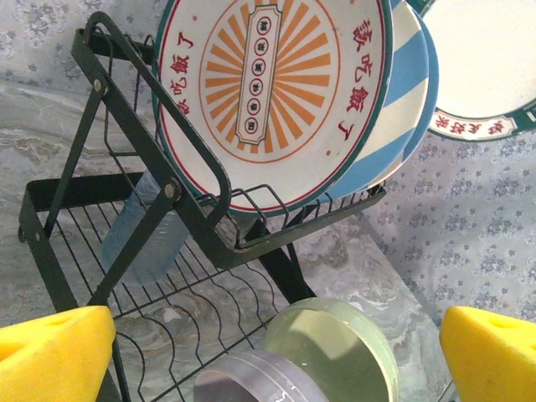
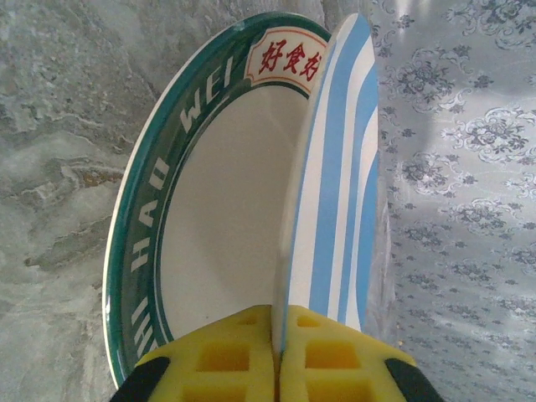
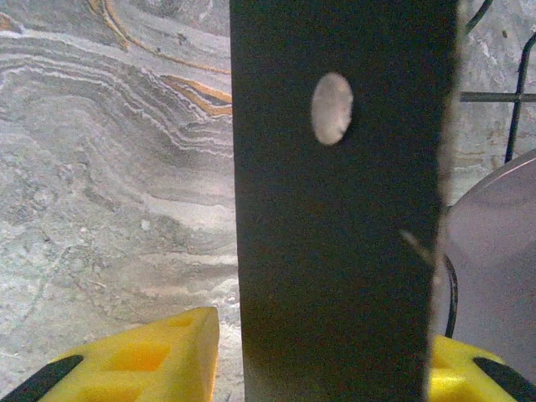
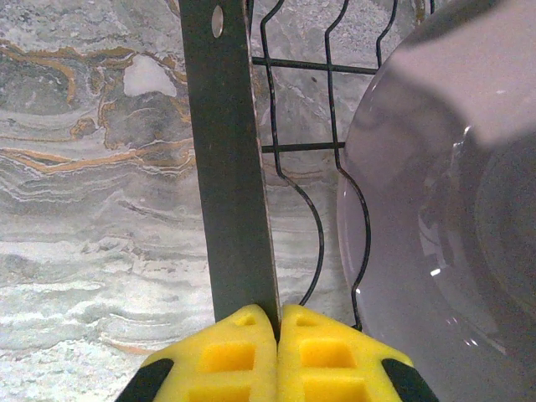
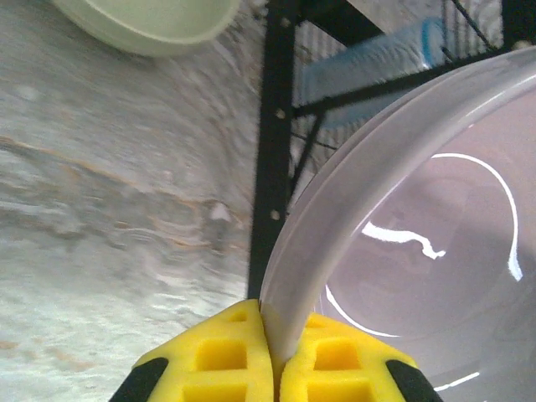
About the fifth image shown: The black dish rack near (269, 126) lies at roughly 31.2 centimetres from the camera.
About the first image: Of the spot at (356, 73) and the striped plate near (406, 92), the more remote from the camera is the striped plate near (406, 92).
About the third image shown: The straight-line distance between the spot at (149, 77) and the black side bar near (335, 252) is 6.6 centimetres.
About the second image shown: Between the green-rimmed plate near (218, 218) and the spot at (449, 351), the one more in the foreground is the green-rimmed plate near (218, 218).
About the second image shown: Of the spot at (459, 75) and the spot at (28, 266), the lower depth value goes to the spot at (28, 266).
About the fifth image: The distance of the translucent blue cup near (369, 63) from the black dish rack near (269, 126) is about 12.1 centimetres.
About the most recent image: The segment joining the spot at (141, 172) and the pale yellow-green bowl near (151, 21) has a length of 13.1 centimetres.
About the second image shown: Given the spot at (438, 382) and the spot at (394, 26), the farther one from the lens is the spot at (438, 382).
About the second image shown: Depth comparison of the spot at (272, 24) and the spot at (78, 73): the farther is the spot at (272, 24).
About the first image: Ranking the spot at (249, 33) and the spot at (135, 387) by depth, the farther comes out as the spot at (135, 387).
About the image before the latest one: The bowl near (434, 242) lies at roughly 17.6 centimetres from the camera.
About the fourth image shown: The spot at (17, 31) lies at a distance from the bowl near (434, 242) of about 20.7 centimetres.
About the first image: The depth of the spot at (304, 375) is 26.8 centimetres.
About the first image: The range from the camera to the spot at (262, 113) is 24.1 centimetres.
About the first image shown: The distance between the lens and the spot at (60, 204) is 28.9 centimetres.
